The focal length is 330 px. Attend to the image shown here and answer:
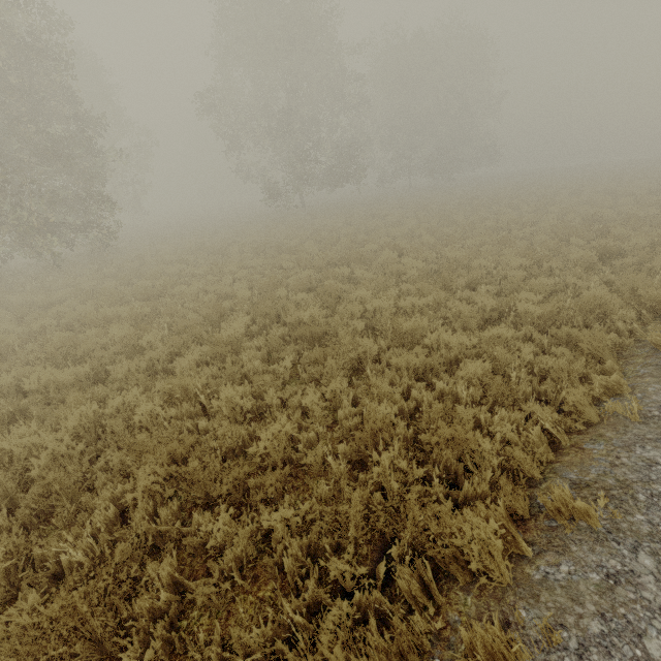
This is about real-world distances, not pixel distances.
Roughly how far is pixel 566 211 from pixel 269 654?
64.2 feet

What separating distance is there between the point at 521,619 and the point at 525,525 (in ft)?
2.95

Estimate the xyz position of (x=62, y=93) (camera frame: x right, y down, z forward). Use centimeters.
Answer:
(-1268, -1121, 1563)

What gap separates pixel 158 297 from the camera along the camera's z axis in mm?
11625

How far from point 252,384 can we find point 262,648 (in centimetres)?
376

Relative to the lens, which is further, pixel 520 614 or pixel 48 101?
pixel 48 101

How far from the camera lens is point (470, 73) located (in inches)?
1324

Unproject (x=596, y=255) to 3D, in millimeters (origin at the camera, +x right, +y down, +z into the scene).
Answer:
(7563, -2129, 9398)

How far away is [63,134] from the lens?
16.1 metres

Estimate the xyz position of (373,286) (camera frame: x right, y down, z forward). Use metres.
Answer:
(1.16, -1.18, 8.91)

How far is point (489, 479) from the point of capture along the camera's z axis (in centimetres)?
350

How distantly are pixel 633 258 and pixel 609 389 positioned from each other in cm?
630

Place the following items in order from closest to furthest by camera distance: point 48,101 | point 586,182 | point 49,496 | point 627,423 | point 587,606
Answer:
1. point 587,606
2. point 627,423
3. point 49,496
4. point 48,101
5. point 586,182

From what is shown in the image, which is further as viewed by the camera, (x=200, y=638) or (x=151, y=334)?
(x=151, y=334)

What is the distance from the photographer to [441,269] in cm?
974

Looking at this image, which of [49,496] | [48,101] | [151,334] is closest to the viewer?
[49,496]

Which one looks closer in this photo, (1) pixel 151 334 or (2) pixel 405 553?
(2) pixel 405 553

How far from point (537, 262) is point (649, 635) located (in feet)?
29.6

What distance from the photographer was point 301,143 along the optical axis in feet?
96.5

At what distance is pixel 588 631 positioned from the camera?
2.15m

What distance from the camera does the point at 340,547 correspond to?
327 cm
